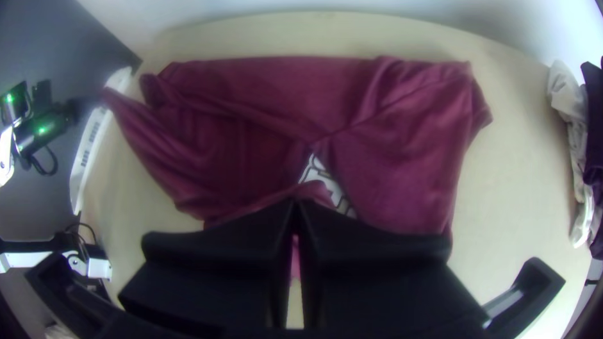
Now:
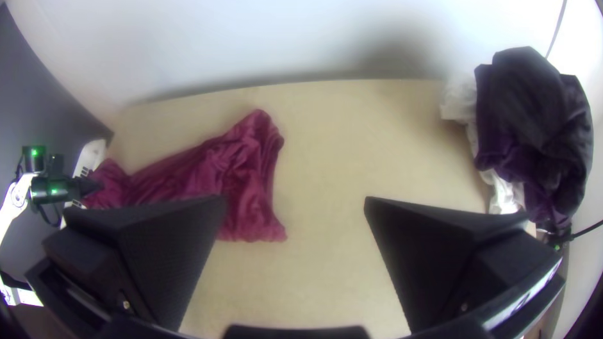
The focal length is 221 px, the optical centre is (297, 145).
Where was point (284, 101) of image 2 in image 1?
[372, 32]
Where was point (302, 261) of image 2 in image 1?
hidden
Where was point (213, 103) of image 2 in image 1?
[271, 24]
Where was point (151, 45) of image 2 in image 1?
out of view
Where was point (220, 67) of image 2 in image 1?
out of view
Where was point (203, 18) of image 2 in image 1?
out of view
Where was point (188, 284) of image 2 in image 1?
on the gripper
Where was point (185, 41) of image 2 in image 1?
out of view
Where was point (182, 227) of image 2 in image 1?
on the gripper
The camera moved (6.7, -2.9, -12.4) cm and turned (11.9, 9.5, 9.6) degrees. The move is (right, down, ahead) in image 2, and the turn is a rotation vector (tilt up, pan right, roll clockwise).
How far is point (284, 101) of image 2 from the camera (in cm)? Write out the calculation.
Match in image 1: (372, 32)
Lens distortion: too large to triangulate
Depth ≈ 47.4 cm
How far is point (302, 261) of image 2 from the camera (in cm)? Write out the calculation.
Match in image 1: hidden, so can't triangulate
Depth ≈ 30.3 cm
